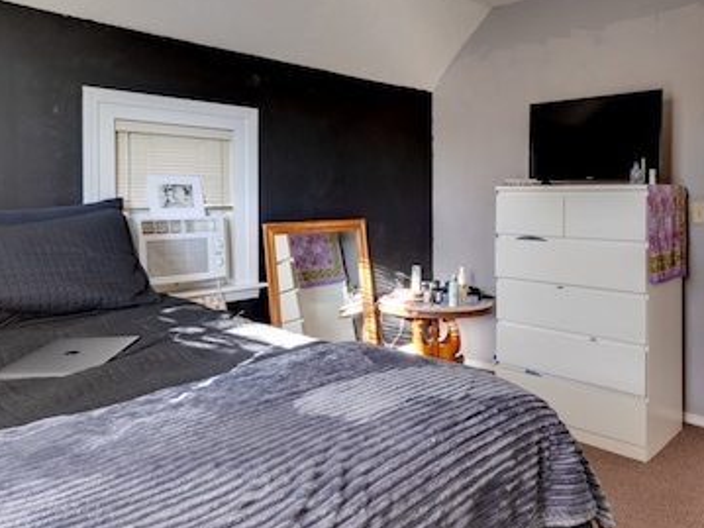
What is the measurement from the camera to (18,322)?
1.89 m

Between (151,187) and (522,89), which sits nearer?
(151,187)

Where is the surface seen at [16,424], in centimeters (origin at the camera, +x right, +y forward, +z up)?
(-56, 108, -27)

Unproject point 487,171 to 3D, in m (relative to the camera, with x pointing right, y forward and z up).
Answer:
(0.89, 3.51, 0.60)

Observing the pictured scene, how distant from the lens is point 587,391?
8.43 feet

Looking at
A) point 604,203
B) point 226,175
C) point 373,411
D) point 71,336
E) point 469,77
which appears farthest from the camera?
point 469,77

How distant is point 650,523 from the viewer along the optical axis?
1.94 m

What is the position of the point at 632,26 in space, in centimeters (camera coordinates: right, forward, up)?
(149, 270, 126)

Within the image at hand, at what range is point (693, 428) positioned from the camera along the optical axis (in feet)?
8.71

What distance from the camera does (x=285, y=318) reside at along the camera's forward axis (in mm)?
3151

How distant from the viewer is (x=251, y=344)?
5.04 feet

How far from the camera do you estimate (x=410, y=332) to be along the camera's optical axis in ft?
11.9

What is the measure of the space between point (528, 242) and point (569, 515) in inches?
70.4

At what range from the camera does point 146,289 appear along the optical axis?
7.19 ft

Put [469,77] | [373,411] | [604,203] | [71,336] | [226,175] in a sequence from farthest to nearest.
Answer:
[469,77] → [226,175] → [604,203] → [71,336] → [373,411]

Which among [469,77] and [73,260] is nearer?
[73,260]

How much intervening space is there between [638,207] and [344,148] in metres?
1.73

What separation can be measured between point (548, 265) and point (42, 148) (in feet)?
7.37

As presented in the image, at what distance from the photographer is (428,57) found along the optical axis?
11.5ft

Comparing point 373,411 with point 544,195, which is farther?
point 544,195

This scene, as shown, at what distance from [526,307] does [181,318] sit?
1.68 meters

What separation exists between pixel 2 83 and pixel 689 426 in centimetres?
338

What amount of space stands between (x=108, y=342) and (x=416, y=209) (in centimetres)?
249
